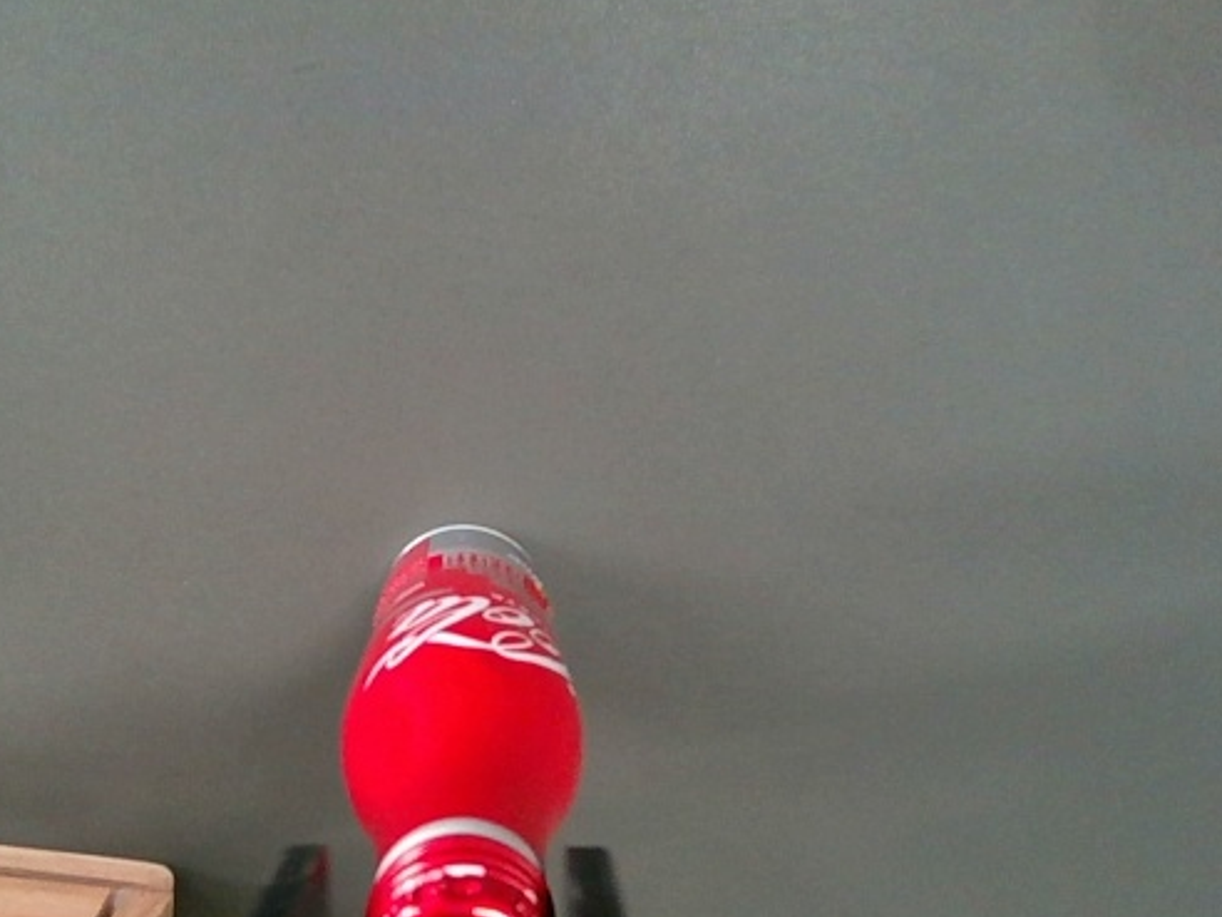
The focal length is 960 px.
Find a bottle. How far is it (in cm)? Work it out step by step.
Pixel: (463, 716)
Opposite edges: (351, 793), (572, 793)
Apparent size = 572 − 351 = 221 px
True size ≈ 4.1 cm
Distance from the camera = focal length × true size ÷ apparent size = 960 × 4.1 ÷ 221 = 17.8 cm
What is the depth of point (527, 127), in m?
0.275
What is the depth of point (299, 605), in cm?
30.4
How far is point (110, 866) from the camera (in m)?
0.313
